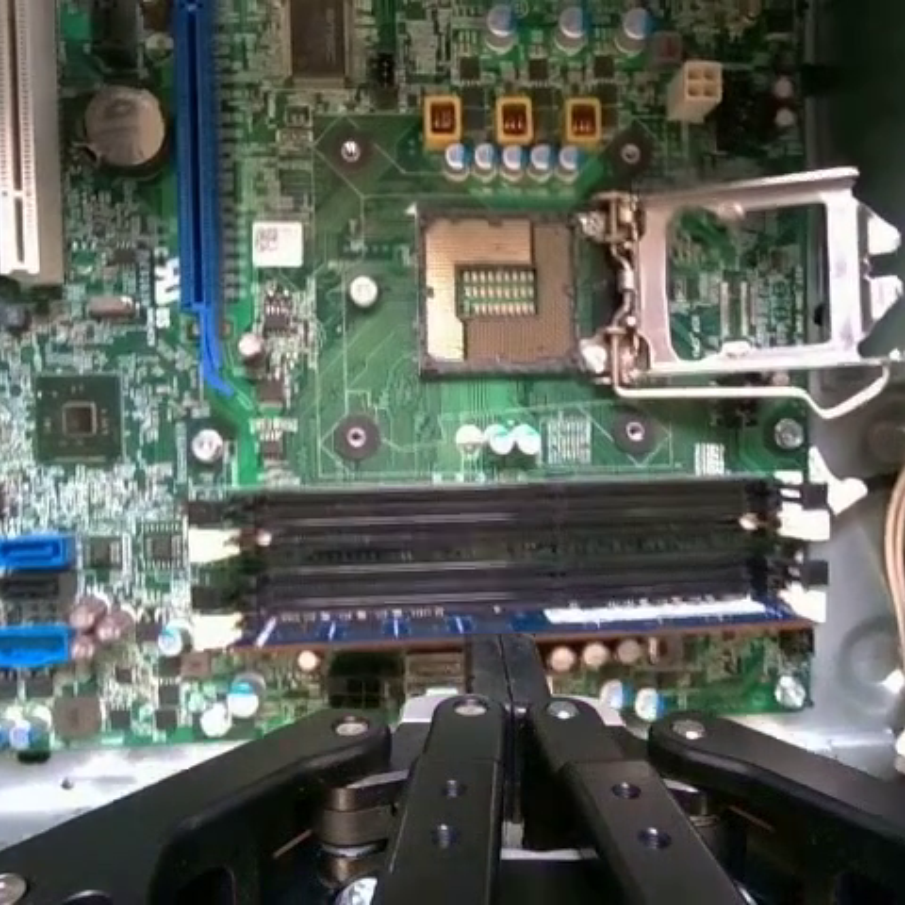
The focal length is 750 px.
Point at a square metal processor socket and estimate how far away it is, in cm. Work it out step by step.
Pixel: (496, 287)
Edges: (497, 217), (497, 374)
Size in the image = 374 − 217 = 157 px
Actual size ≈ 4.1 cm
Depth = focal length × actual size ÷ size in the image = 750 × 4.1 ÷ 157 = 19.6 cm
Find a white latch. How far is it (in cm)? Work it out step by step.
Pixel: (215, 632)
Edges: (189, 632), (242, 632)
Size in the image = 242 − 189 = 53 px
Actual size ≈ 1.2 cm
Depth = focal length × actual size ÷ size in the image = 750 × 1.2 ÷ 53 = 17.0 cm
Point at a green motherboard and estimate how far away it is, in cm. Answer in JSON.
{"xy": [127, 417], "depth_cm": 19.3}
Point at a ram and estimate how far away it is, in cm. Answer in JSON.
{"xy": [521, 619], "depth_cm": 18.6}
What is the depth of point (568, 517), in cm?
19.7
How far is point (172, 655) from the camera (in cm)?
18.9
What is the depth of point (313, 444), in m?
0.20
